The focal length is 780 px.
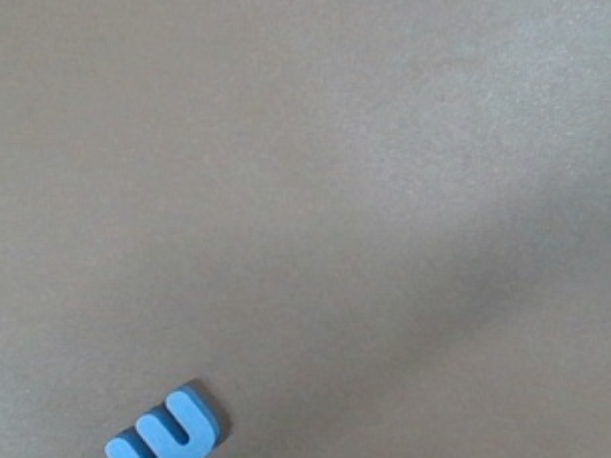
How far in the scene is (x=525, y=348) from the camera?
0.827 feet

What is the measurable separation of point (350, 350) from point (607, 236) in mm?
92

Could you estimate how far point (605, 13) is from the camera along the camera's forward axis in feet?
0.809

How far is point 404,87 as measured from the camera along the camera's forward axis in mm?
255

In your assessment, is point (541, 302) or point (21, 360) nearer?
point (541, 302)

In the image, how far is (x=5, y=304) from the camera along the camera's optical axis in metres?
0.273

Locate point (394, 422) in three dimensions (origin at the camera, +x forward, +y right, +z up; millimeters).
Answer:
(258, 30, -66)

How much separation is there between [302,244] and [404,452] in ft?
0.259

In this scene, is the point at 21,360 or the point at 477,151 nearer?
the point at 477,151

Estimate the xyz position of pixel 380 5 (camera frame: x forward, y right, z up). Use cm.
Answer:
(25.5, 2.4, 7.1)

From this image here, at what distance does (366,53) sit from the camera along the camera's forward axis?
0.256m

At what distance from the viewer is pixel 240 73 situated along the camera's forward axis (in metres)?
0.261

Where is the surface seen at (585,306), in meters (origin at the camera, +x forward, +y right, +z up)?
(0.249, 0.092, -0.025)

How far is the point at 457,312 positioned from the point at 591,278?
0.045 meters

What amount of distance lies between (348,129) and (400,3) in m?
0.043

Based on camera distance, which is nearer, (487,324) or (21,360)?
(487,324)

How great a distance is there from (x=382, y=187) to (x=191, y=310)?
7.6cm

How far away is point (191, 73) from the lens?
263 millimetres

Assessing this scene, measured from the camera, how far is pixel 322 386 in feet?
0.855

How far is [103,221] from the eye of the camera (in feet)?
0.880

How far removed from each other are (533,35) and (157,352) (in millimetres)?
162
